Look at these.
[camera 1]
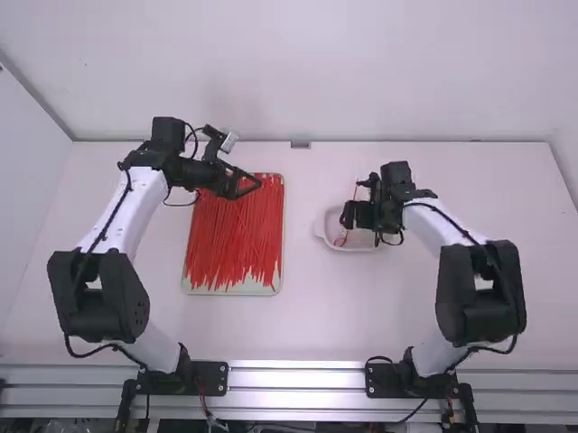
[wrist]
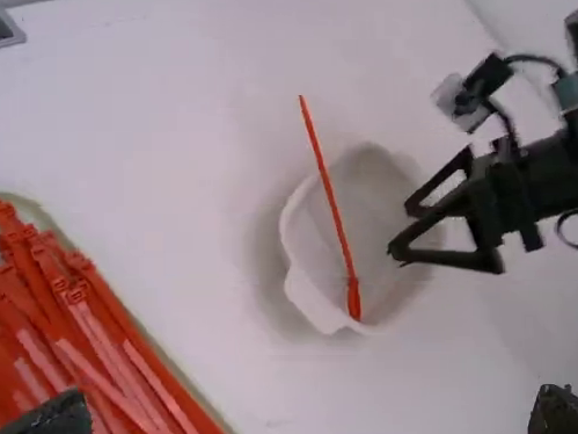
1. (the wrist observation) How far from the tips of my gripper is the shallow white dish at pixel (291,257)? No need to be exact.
Estimated at 26 centimeters.
